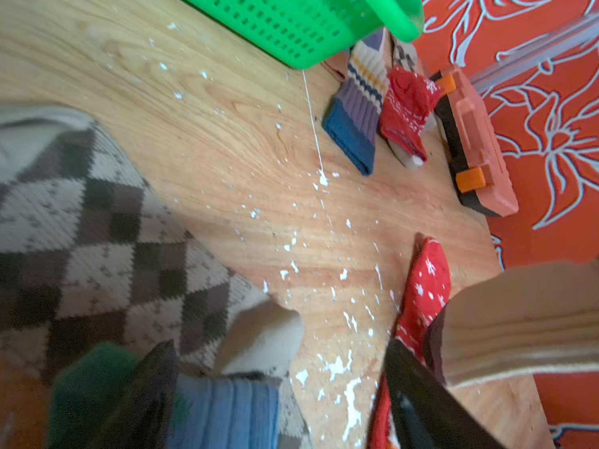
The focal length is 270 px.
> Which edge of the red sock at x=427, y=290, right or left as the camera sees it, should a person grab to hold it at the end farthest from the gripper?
Right
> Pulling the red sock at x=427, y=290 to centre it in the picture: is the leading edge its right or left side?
Left
